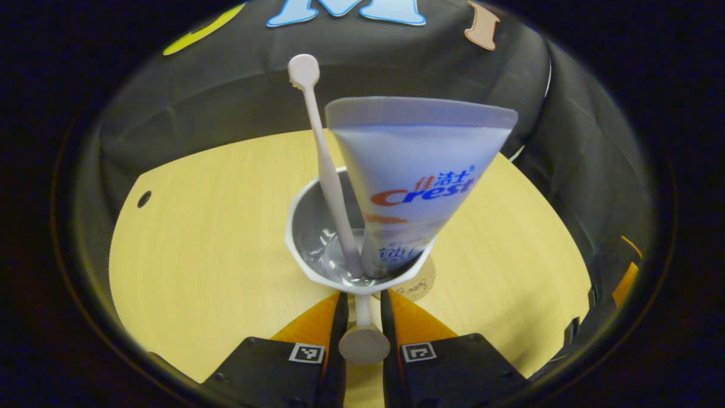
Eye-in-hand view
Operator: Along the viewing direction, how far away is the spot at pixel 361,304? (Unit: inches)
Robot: 4.1 inches, roughly.
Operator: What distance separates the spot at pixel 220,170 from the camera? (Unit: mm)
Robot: Roughly 303 millimeters from the viewpoint.
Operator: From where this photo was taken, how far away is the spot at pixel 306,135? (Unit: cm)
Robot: Close to 41.0 centimeters.
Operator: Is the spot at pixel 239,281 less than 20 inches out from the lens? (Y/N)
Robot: Y
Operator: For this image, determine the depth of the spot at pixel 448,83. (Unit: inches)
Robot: I'd say 15.9 inches.
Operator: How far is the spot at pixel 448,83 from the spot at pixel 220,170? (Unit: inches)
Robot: I get 24.6 inches.
